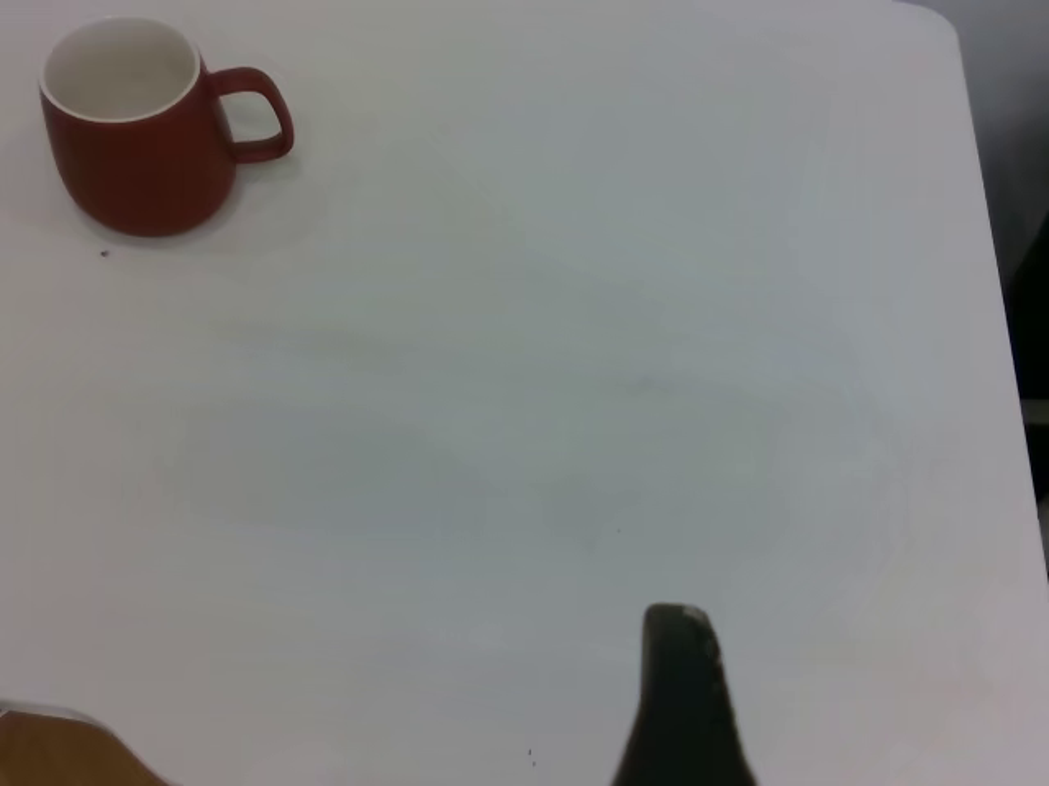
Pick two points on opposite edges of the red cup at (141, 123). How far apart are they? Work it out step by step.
True size ≈ 10.2 cm
Opposite edges: (65, 187), (207, 68)
Apparent size = √((207 - 65)² + (187 - 68)²) = 185 px
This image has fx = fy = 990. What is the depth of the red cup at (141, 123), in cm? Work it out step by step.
Depth = focal length × true size / apparent size = 990 × 10.2 / 185 = 54.6 cm
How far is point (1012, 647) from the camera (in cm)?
48.4
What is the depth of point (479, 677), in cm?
45.8
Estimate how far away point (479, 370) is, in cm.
54.1
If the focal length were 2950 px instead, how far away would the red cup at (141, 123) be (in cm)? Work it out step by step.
Depth = focal length × true size / apparent size = 2950 × 10.2 / 185 = 162.6 cm
